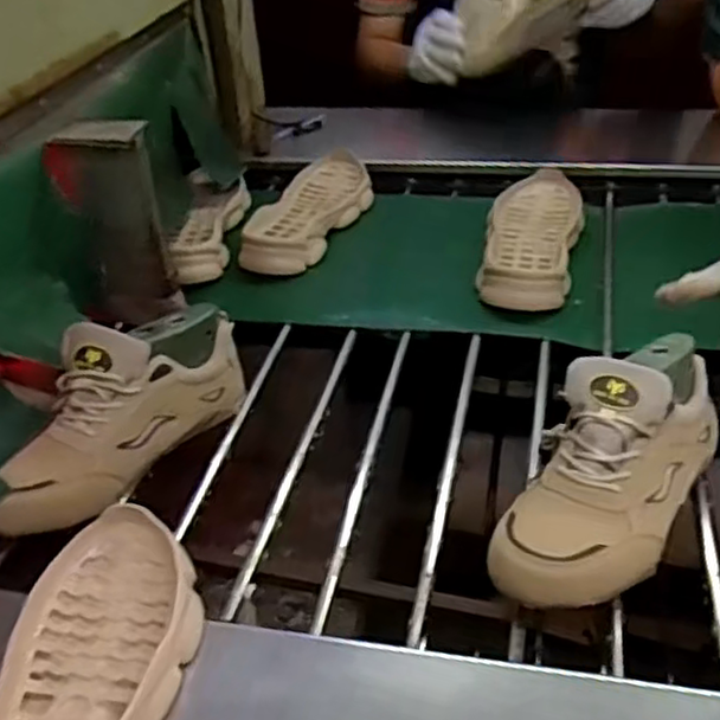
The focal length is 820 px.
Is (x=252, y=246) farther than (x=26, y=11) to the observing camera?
Yes

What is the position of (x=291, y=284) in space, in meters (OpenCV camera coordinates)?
(-0.084, -0.092, 1.010)

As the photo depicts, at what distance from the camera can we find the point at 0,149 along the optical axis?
767 millimetres

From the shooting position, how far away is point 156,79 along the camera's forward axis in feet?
3.361

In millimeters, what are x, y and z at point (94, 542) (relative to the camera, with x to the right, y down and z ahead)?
(-196, 135, 597)

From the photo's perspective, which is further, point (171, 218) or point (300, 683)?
point (171, 218)

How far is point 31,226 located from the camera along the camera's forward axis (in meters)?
0.806

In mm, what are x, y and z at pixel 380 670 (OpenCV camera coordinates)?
(13, 198, 514)

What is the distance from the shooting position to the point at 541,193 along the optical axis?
1.097 m

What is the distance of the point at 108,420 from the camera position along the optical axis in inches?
27.30

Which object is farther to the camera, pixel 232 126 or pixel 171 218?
pixel 232 126

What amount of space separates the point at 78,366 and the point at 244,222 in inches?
18.20

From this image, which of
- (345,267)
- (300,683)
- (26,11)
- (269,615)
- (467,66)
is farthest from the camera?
(467,66)

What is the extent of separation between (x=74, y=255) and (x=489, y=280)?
45.8 centimetres

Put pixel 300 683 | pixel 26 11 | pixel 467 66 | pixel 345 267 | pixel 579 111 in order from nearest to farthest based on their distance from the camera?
pixel 300 683, pixel 26 11, pixel 345 267, pixel 467 66, pixel 579 111

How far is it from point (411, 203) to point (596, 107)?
1.965ft

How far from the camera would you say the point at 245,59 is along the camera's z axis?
128.0 centimetres

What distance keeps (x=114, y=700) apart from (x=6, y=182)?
1.625 feet

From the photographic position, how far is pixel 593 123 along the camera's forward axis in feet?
5.110

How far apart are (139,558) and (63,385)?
7.56 inches

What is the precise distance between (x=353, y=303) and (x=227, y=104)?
460mm

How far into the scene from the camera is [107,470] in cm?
69.4

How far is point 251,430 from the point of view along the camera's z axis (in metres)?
1.001
